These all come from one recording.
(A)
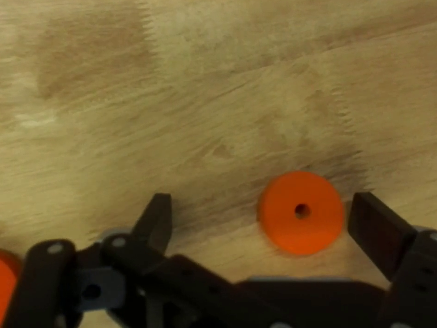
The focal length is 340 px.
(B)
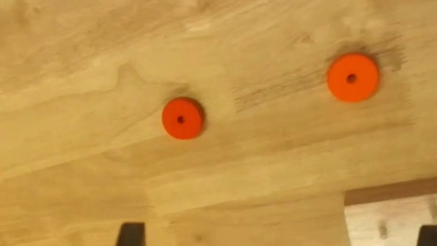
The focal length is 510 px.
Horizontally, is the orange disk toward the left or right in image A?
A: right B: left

A

